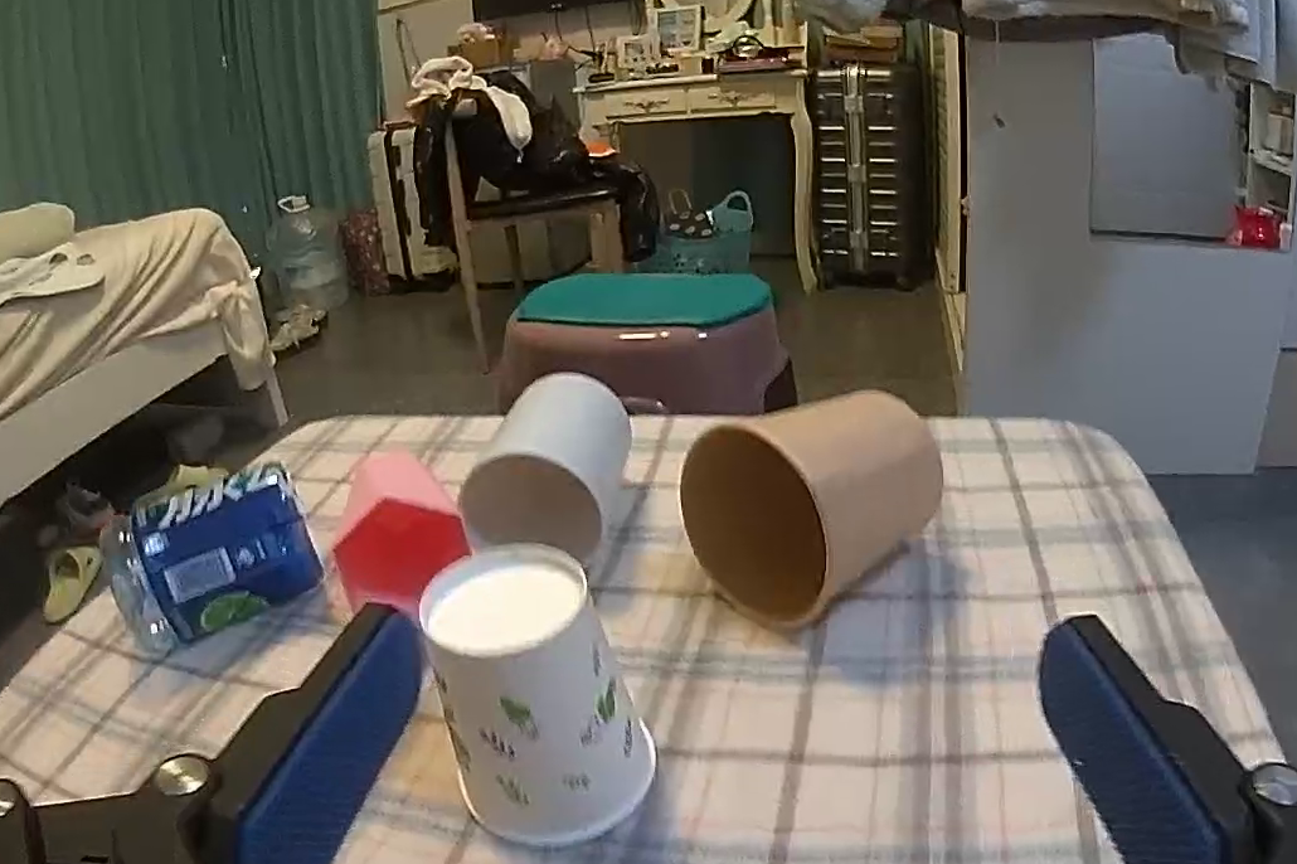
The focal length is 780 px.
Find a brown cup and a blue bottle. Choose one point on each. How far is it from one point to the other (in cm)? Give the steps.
Brown cup: at (863, 477), depth ~ 30.0 cm
Blue bottle: at (205, 557), depth ~ 29.8 cm
Offset across the image ~ 30.2 cm
Depth offset = 30.0 - 29.8 = 0.2 cm
Total distance = sqrt(offset across the image**2 + depth offset**2) = sqrt(30.2**2 + 0.2**2) = 30.2 cm
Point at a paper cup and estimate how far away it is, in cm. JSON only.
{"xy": [555, 756], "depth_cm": 21.1}
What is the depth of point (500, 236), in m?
2.460
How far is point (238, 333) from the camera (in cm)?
156.9
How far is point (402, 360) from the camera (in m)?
2.165
